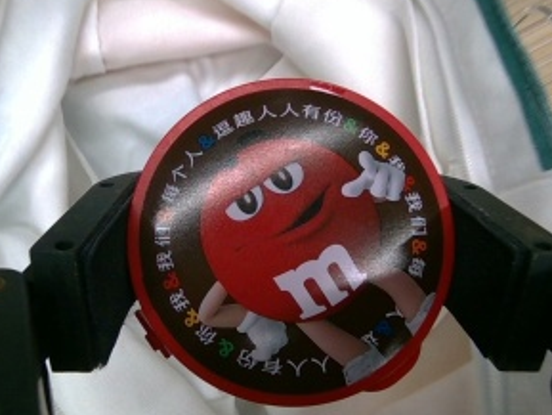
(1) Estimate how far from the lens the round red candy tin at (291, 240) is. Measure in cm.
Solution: Somewhere near 7.9 centimeters.
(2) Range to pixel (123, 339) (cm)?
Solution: That's 15.9 centimeters.
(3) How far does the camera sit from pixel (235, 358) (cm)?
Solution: Roughly 7.8 centimeters.
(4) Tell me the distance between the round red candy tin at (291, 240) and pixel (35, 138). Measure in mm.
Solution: Around 147 millimeters, point to point.
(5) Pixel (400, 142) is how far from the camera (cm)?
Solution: It's 8.1 centimeters away.
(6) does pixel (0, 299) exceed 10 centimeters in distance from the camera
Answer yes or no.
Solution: no
